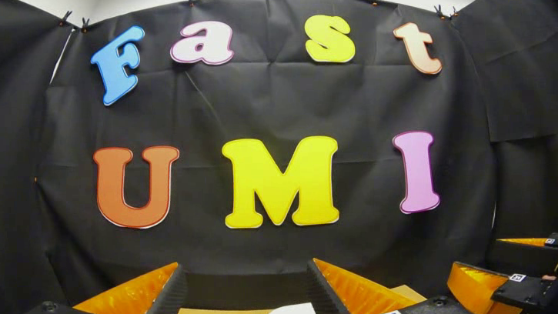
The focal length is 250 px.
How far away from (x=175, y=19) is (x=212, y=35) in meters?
0.17

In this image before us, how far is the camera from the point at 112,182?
0.61 m

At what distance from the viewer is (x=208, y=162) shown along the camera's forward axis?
685 millimetres

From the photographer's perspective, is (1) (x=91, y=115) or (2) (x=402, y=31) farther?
(2) (x=402, y=31)

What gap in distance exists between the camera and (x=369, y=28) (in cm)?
78.8

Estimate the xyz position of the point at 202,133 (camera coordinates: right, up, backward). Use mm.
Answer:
(-223, 79, -690)

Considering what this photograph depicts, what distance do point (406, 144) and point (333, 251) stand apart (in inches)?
17.68

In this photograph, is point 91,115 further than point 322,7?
No

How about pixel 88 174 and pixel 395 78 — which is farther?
pixel 395 78

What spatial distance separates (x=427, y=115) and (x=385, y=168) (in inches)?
10.08

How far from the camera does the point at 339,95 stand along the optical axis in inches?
30.26

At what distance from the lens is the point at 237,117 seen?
0.71 meters

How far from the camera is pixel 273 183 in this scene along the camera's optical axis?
0.70 m

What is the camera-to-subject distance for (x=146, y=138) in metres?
0.66

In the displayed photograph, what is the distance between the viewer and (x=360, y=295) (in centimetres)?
9.4

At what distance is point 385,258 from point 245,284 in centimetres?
46.2

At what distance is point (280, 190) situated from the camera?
2.289ft

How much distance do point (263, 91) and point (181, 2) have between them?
54.8cm

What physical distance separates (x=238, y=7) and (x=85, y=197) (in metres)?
0.92

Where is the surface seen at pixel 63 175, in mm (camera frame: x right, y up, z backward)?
(-685, -65, -564)

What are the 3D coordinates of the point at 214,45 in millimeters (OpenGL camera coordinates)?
(-205, 429, -728)
